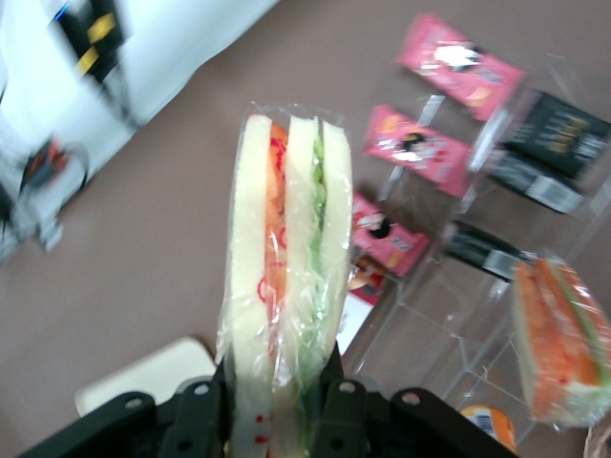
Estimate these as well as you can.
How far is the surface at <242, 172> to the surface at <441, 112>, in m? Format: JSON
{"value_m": 0.387}
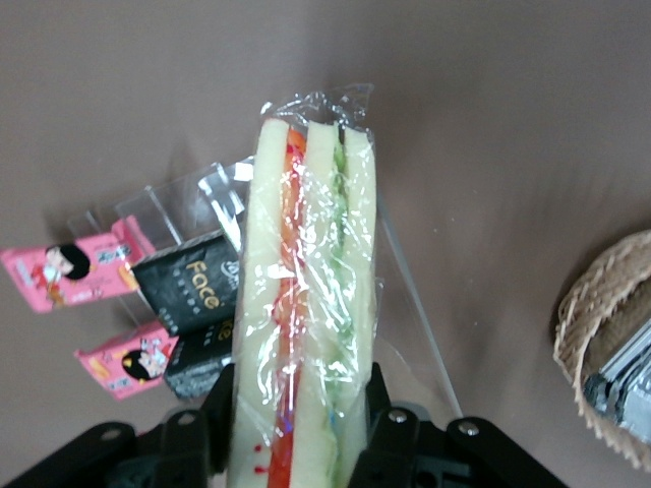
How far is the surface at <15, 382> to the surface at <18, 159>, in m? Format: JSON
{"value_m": 0.250}
